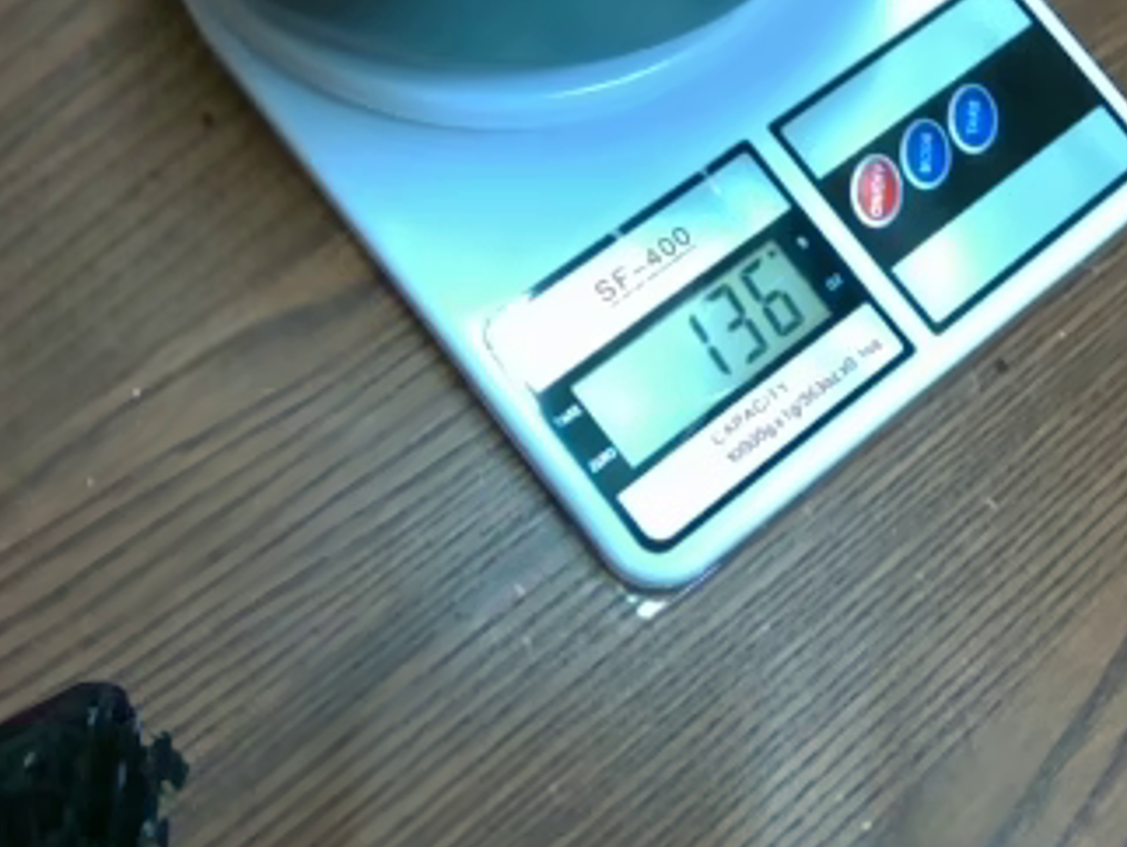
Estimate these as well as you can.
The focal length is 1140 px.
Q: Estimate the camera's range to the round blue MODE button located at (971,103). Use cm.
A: 25 centimeters
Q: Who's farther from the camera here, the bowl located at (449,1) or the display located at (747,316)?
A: the display
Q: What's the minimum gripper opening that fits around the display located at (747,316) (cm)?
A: 2 centimeters
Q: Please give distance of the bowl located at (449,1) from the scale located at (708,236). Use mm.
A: 77 millimeters
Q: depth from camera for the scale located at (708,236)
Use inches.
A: 9 inches
